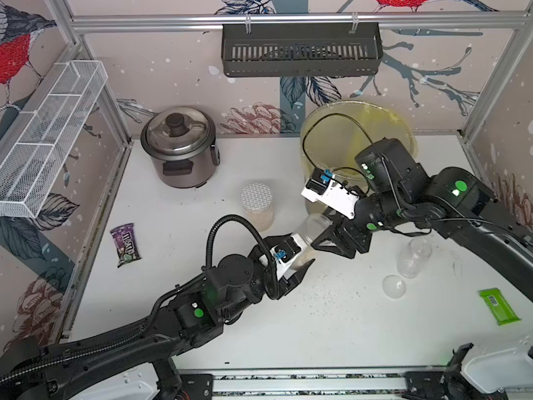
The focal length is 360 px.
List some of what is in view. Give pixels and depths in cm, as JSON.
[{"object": "clear plastic jar lid", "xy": [392, 285], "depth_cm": 90.8}, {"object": "silver rice cooker", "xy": [179, 141], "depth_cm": 98.7}, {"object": "black hanging wire basket", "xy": [279, 49], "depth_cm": 108.0}, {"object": "white wire mesh shelf", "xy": [80, 80], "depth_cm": 94.7}, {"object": "purple M&M's candy packet", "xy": [127, 251], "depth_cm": 94.7}]
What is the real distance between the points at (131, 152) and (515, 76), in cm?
120.8
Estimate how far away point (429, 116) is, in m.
1.229
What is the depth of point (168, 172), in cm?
98.2
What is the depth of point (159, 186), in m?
1.096
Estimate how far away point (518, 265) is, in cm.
42.2
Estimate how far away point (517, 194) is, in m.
1.006
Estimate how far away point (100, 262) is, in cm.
95.4
